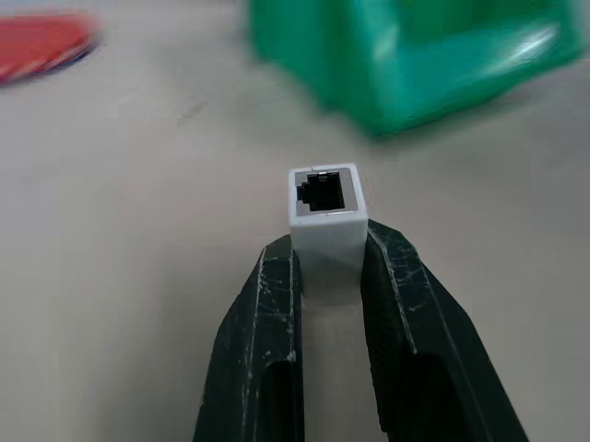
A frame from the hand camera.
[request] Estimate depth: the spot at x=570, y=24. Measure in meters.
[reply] 0.176 meters from the camera.
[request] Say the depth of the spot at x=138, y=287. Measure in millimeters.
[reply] Roughly 118 millimeters.
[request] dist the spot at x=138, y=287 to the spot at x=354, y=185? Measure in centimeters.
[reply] They're about 7.9 centimeters apart.
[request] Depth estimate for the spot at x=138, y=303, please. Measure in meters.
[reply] Maybe 0.114 meters.
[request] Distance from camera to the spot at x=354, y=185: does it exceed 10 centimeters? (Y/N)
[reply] N
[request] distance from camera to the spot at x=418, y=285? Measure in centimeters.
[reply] Estimated at 6.6 centimeters.
